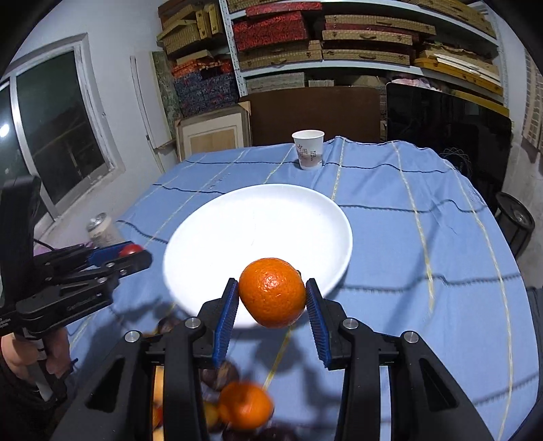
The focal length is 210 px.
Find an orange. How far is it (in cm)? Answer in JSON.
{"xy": [272, 290], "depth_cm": 10.8}
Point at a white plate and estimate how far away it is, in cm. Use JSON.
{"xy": [293, 224], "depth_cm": 31.9}
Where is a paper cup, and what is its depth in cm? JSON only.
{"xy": [308, 141], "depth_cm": 41.4}
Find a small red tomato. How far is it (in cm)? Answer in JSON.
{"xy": [131, 248], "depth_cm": 17.9}
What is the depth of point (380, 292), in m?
0.213
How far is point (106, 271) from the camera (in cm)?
12.1
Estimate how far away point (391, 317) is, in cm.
18.4
